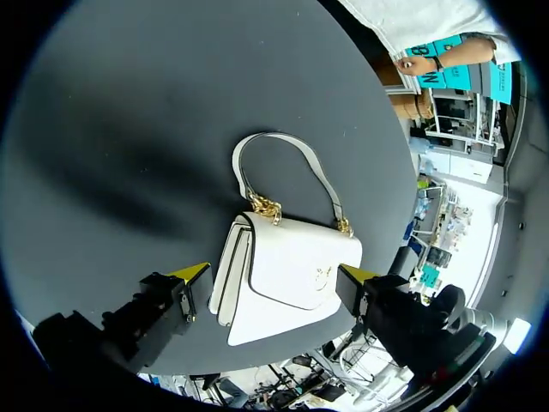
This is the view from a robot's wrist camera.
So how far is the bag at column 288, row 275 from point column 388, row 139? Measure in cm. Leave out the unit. 36.7
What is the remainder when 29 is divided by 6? The remainder is 5.
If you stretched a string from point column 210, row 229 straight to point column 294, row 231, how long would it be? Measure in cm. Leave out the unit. 8.2
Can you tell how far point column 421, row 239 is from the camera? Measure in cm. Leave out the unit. 350.6
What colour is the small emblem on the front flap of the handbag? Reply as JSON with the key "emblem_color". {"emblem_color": "gold"}
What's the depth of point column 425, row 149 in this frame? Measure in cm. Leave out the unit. 244.4
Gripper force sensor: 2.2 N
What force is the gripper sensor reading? 2.2 N
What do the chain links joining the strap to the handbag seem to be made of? Shiny metal
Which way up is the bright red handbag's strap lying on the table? The handbag is white, not red
